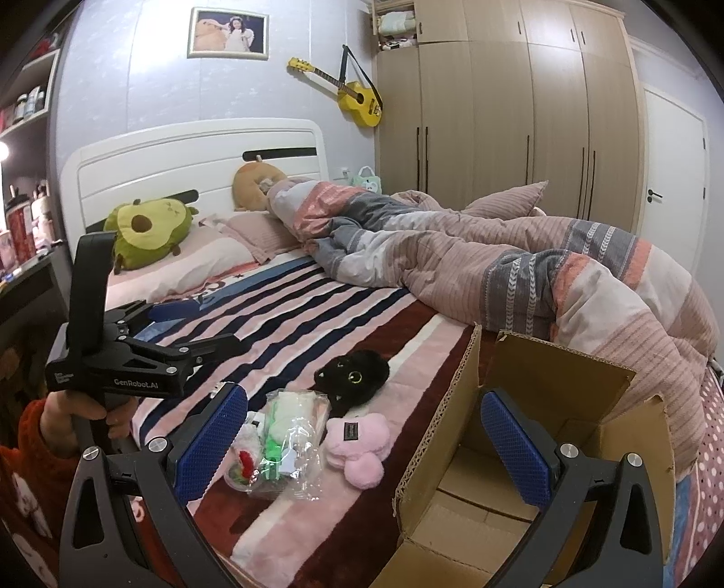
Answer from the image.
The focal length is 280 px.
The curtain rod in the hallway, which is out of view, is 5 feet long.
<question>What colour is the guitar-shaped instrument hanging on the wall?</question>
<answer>It is yellow.</answer>
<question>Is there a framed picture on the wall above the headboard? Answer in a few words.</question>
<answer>Yes, there is.</answer>
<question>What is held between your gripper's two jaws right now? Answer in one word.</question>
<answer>Nothing</answer>
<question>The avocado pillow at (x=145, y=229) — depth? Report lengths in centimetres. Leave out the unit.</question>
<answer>69.6</answer>
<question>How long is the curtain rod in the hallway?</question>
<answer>The curtain rod in the hallway is 5 feet long.</answer>
